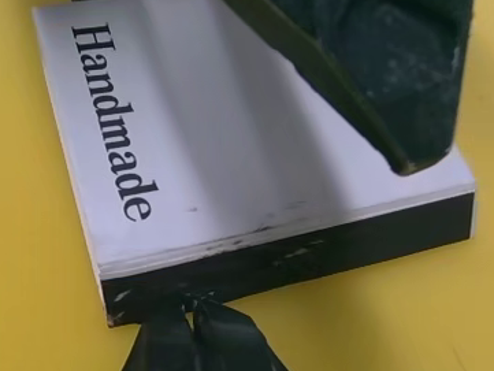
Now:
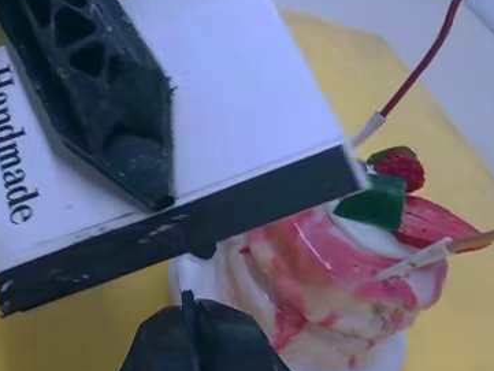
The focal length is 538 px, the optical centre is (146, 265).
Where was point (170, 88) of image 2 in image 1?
moved
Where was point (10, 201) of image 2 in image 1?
moved
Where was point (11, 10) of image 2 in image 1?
moved
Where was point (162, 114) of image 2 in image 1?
moved
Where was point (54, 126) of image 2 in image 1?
moved
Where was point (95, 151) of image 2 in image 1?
moved
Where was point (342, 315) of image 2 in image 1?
out of view
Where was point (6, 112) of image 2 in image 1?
moved
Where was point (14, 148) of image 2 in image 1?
moved
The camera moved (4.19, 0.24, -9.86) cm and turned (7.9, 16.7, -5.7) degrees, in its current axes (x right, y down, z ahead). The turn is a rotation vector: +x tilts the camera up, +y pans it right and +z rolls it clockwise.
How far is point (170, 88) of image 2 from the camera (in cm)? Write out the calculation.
In image 1: it moved, so can't triangulate
Depth by eye ≈ 12.4 cm
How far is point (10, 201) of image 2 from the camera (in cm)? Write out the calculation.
In image 1: it moved, so can't triangulate
Depth by eye ≈ 12.1 cm
